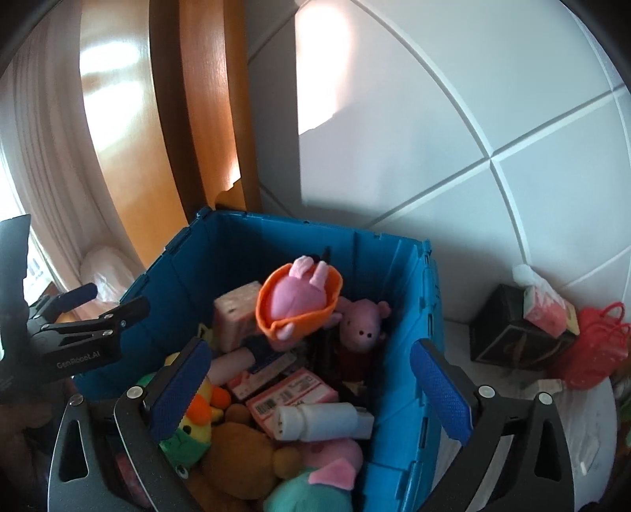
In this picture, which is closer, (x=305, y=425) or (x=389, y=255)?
(x=305, y=425)

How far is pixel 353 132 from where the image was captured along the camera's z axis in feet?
1.23

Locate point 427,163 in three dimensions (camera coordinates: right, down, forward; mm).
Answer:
(208, -188, 366)

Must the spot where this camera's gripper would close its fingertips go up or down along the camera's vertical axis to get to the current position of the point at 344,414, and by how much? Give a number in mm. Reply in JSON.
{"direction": "down", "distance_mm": 145}

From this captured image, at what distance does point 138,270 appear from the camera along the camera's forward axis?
96.6 cm

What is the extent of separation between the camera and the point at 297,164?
452 millimetres

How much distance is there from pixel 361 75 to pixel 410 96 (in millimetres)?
88

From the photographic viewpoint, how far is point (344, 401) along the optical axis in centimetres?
34.1

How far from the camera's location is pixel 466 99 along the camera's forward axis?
0.851ft

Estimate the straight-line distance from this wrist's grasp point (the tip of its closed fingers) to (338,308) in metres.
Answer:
0.31

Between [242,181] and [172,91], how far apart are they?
0.22 m

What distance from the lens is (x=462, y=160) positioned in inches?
13.20

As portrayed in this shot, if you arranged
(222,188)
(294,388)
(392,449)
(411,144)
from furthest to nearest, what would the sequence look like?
1. (222,188)
2. (411,144)
3. (294,388)
4. (392,449)

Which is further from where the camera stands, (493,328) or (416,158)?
(493,328)

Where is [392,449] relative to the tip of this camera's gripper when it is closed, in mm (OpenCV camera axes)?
(84, 151, 61)

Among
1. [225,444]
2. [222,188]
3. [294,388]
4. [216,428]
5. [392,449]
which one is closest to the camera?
[392,449]

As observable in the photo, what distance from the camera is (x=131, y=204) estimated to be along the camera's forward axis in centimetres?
45.5

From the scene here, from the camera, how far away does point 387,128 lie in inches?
13.77

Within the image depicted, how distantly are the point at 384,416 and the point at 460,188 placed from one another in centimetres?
40.1

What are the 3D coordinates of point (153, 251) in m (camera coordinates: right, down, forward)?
(-0.421, -0.047, 0.553)

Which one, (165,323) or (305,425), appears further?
(165,323)

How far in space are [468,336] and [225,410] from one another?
0.61 metres

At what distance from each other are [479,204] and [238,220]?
463 mm

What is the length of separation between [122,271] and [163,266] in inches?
30.31

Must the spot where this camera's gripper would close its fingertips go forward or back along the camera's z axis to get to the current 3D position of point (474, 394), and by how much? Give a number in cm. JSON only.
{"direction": "back", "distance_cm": 6.3}

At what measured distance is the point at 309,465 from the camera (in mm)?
226

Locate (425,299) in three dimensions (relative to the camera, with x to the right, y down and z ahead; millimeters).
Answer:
(137, 37, 266)
